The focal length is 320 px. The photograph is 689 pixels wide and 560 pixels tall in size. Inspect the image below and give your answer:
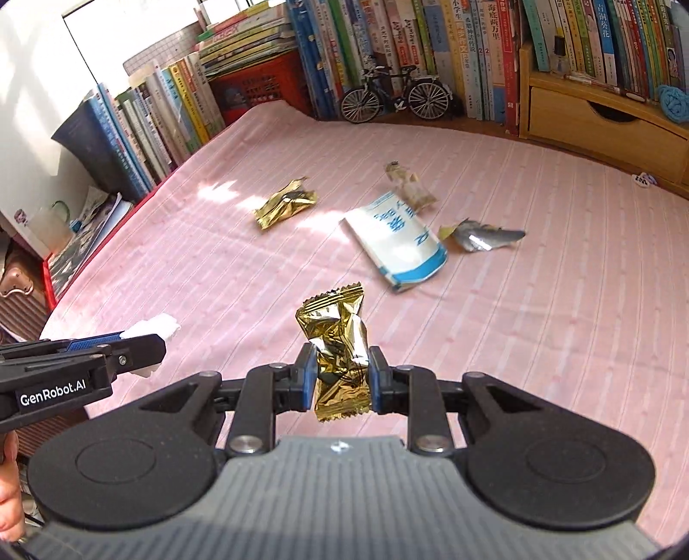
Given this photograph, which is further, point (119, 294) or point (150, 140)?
point (150, 140)

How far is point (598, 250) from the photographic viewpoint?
0.227 metres

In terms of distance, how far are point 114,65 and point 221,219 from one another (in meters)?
0.573

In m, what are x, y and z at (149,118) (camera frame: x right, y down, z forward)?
(-0.350, -0.287, 0.466)

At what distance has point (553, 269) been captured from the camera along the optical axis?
0.232 metres

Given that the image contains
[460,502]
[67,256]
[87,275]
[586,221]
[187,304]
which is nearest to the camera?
[460,502]

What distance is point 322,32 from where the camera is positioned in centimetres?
39.9

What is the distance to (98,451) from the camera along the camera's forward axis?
0.142 feet

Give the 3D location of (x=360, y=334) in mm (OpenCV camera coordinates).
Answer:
(9, 27, 144)

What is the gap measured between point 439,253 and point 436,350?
0.084 metres

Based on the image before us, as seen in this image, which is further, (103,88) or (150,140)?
(150,140)

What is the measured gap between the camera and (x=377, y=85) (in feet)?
1.456

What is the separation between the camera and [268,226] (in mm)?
364

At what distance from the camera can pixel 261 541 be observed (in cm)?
3.3

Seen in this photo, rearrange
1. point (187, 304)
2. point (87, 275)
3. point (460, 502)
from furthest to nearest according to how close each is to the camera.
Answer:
point (87, 275), point (187, 304), point (460, 502)

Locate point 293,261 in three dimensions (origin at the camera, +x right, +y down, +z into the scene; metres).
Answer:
(-0.046, -0.013, 0.318)

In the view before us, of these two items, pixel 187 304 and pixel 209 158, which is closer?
pixel 187 304

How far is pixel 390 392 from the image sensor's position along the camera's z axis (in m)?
0.092

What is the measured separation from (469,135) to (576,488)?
0.440m

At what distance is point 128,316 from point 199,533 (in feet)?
1.308

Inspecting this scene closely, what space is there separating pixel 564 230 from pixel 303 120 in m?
0.449

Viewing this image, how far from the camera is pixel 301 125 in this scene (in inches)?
20.47

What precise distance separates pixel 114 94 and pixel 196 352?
2.195ft
